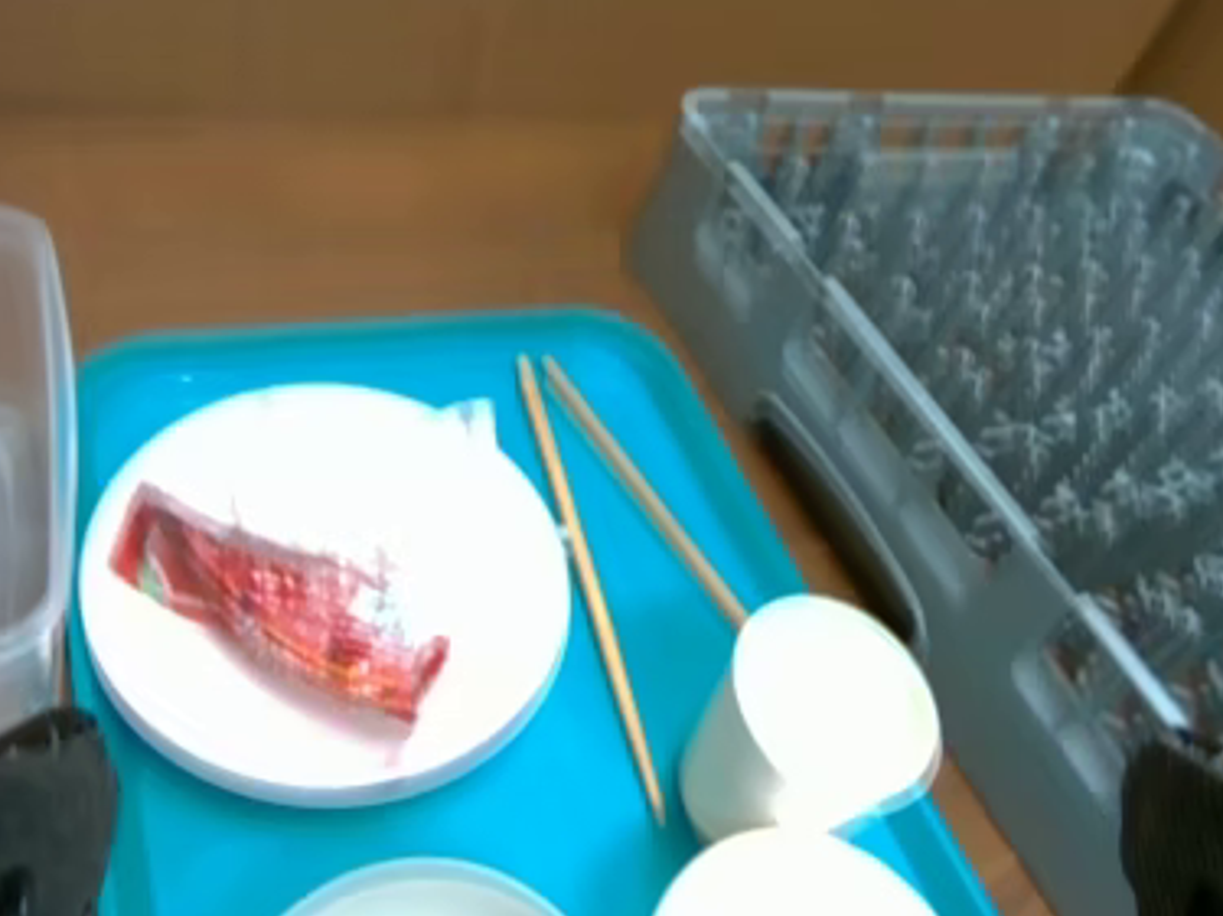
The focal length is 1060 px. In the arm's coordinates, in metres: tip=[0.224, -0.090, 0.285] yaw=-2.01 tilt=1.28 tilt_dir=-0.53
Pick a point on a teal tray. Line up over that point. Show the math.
Teal tray: at (223, 858)
Spot straight below the gripper: below the picture
Error right in the picture ≈ -0.044 m
Error up in the picture ≈ 0.099 m
Picture right, in the arm's axes = (cos(yaw), sin(yaw)) = (cos(-2.01), sin(-2.01)) = (-0.425, -0.905)
Picture up, in the arm's axes = (-sin(yaw), cos(yaw)) = (0.905, -0.425)
Move = error right × picture right + error up × picture up = -0.044 × (-0.425, -0.905) + 0.099 × (0.905, -0.425) = (0.108, -0.002) m
Goal = tip + move = (0.224, -0.090) + (0.108, -0.002) = (0.332, -0.092) m
Distance to move = √(0.108² + (-0.002)²) = 0.108 m
Lined up before moving (within 0.02 m)? 0.108 ≥ 0.02, so no
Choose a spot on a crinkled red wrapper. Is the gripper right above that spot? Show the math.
Crinkled red wrapper: at (304, 611)
Spot straight below the gripper: below the picture
Error right in the picture ≈ -0.038 m
Error up in the picture ≈ 0.186 m
Picture right, in the arm's axes = (cos(yaw), sin(yaw)) = (cos(-2.01), sin(-2.01)) = (-0.425, -0.905)
Picture up, in the arm's axes = (-sin(yaw), cos(yaw)) = (0.905, -0.425)
Move = error right × picture right + error up × picture up = -0.038 × (-0.425, -0.905) + 0.186 × (0.905, -0.425) = (0.184, -0.045) m
Goal = tip + move = (0.224, -0.090) + (0.184, -0.045) = (0.408, -0.135) m
Distance to move = √(0.184² + (-0.045)²) = 0.189 m
Lined up (within 0.02 m)? 0.189 ≥ 0.02, so no
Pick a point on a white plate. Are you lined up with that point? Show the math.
White plate: at (340, 467)
Spot straight below the gripper: below the picture
Error right in the picture ≈ -0.039 m
Error up in the picture ≈ 0.267 m
Picture right, in the arm's axes = (cos(yaw), sin(yaw)) = (cos(-2.01), sin(-2.01)) = (-0.425, -0.905)
Picture up, in the arm's axes = (-sin(yaw), cos(yaw)) = (0.905, -0.425)
Move = error right × picture right + error up × picture up = -0.039 × (-0.425, -0.905) + 0.267 × (0.905, -0.425) = (0.258, -0.078) m
Goal = tip + move = (0.224, -0.090) + (0.258, -0.078) = (0.482, -0.168) m
Distance to move = √(0.258² + (-0.078)²) = 0.270 m
Lined up (within 0.02 m)? 0.270 ≥ 0.02, so no
